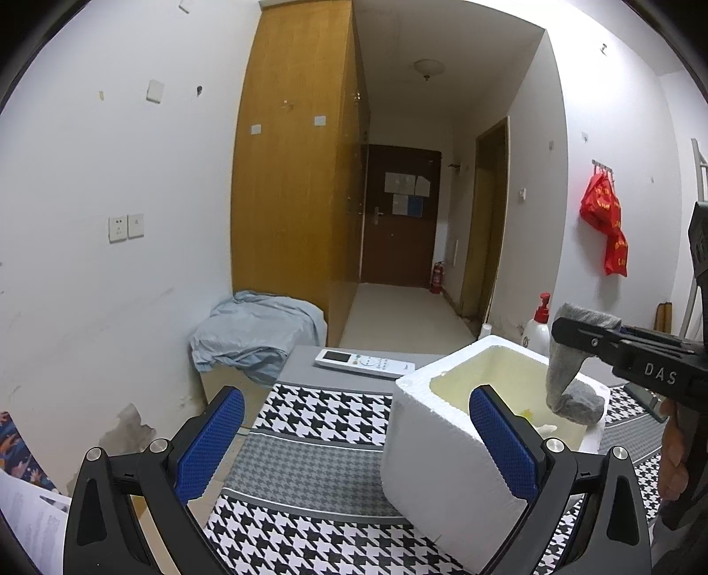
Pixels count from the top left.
(1) Which would the camera see as farther away: the spot at pixel (487, 263) or the houndstooth cloth seen at (319, 412)?
Solution: The spot at pixel (487, 263)
(2) Which would the camera see as farther away: the grey sock seen at (571, 376) or the spot at pixel (459, 379)?
Solution: The spot at pixel (459, 379)
(3) Which would the camera see as farther away: the white remote control seen at (365, 364) or the foam box seen at (447, 447)?
Solution: The white remote control
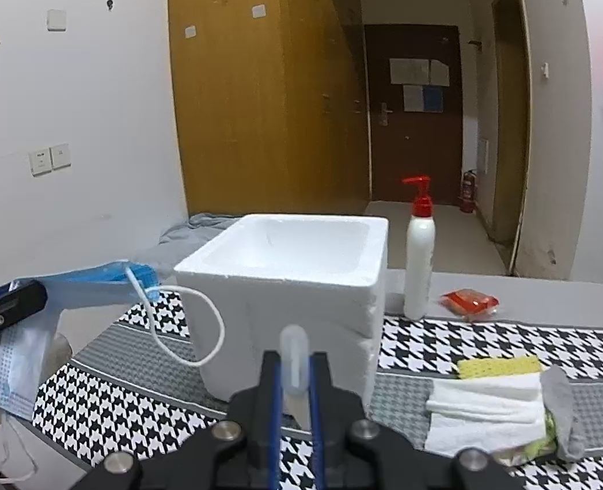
(4) Which would the camera see as farther away: the spot at pixel (165, 205) or the spot at pixel (154, 412)?
Solution: The spot at pixel (165, 205)
(5) Which would the camera see as farther away: the foam box seen at (293, 293) or the spot at pixel (254, 410)?
Solution: The foam box seen at (293, 293)
(6) Which would the camera see as farther away: the yellow sponge seen at (497, 367) or the grey sock seen at (561, 414)?
Solution: The yellow sponge
